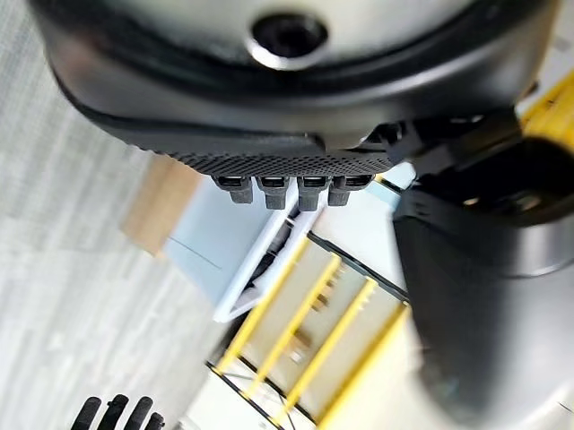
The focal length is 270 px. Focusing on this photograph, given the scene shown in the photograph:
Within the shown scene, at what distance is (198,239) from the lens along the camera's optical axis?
2.774 feet

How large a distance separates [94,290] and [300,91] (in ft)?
3.870

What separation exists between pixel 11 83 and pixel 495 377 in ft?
2.591

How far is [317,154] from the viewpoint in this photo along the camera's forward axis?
0.235ft

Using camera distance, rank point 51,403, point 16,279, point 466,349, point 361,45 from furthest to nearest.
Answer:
point 51,403, point 16,279, point 466,349, point 361,45

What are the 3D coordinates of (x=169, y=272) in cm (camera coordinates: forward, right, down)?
(127.6, -60.8, 21.6)

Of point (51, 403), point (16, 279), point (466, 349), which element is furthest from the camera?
point (51, 403)

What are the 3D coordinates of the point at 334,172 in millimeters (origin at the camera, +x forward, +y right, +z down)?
(100, 13, -20)

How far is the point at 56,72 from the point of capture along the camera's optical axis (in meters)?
0.048

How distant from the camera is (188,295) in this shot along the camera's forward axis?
1.566 meters

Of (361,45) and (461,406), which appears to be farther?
(461,406)

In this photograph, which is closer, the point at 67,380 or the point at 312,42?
the point at 312,42

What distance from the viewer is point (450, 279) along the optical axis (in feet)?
0.223

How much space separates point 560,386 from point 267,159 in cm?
9.9

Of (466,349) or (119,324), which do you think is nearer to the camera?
(466,349)

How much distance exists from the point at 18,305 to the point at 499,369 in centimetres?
109.7

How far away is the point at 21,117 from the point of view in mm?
535

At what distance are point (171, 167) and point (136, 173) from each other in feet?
0.332

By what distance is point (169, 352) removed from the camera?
1.790m

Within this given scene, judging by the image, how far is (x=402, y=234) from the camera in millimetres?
77

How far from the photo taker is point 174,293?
1.423 meters

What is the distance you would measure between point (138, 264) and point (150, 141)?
3.873 feet

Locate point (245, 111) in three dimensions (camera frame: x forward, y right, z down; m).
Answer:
(0.051, -0.010, -0.022)
